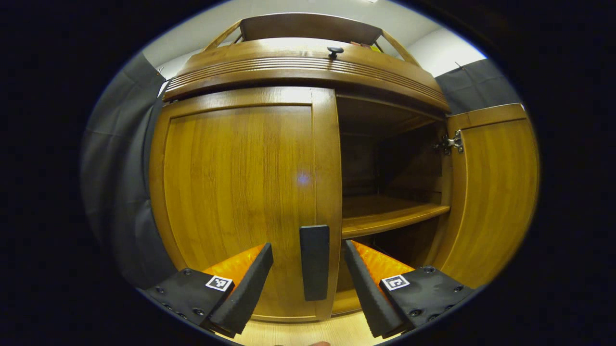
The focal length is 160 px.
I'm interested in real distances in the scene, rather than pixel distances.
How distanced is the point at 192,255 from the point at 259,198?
168mm

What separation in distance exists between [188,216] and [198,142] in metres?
0.116

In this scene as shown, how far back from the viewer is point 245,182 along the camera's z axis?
173 mm

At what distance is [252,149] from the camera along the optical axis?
0.172m

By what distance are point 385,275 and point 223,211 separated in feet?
0.618

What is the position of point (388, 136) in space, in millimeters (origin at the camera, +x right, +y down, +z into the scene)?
(265, -144, 445)

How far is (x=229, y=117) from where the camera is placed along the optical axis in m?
0.161

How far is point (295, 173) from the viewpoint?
0.182 metres

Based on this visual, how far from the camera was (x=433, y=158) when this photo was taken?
26.8cm

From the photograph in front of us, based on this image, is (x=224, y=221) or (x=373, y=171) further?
(x=373, y=171)

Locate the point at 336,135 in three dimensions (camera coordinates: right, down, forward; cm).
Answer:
(3.6, -5.7, 18.4)

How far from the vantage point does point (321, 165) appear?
0.187 m

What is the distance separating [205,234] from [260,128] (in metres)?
0.180

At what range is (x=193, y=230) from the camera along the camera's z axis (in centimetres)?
16.1

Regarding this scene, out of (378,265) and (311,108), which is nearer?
(378,265)

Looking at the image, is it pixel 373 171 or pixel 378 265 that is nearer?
pixel 378 265

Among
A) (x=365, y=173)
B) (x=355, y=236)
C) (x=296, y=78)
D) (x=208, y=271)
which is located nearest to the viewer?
(x=208, y=271)

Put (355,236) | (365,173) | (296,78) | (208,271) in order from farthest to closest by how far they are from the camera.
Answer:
(365,173) → (355,236) → (296,78) → (208,271)

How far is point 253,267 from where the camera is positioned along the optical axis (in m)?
0.092

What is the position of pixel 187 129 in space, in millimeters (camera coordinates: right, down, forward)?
(-163, -71, 153)

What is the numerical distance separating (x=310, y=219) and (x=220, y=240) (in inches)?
5.11

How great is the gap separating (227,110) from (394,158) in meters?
0.464

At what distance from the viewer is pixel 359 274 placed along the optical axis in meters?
0.086
